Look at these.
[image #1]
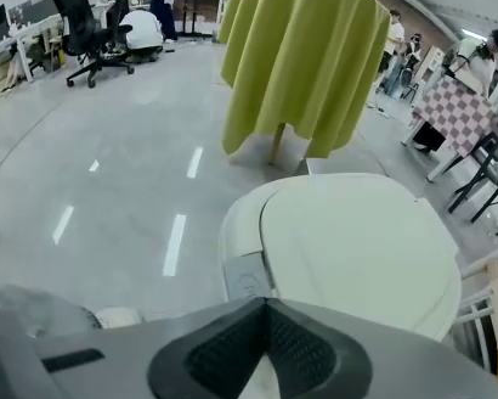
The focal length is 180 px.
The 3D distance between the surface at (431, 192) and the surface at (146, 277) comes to 174.6 centimetres.
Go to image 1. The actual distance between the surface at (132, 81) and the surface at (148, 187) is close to 129.7 centimetres.
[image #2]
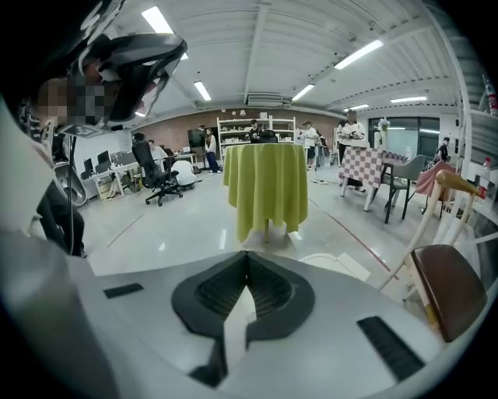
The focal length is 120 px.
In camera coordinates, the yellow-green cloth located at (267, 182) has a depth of 68.0 centimetres.
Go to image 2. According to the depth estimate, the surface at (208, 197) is 186.5 centimetres from the camera.
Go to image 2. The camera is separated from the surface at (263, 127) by 438.5 centimetres.
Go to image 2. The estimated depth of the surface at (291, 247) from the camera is 81.6 centimetres.
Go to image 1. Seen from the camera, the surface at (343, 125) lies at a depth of 65.5 centimetres.
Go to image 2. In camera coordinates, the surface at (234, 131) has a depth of 416.6 centimetres.
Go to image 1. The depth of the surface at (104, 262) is 48.3 centimetres.
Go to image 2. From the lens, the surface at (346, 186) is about 149.1 centimetres away.
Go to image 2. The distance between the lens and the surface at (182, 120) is 423.5 centimetres.
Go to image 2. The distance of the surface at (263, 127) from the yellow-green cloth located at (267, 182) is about 460.9 centimetres.
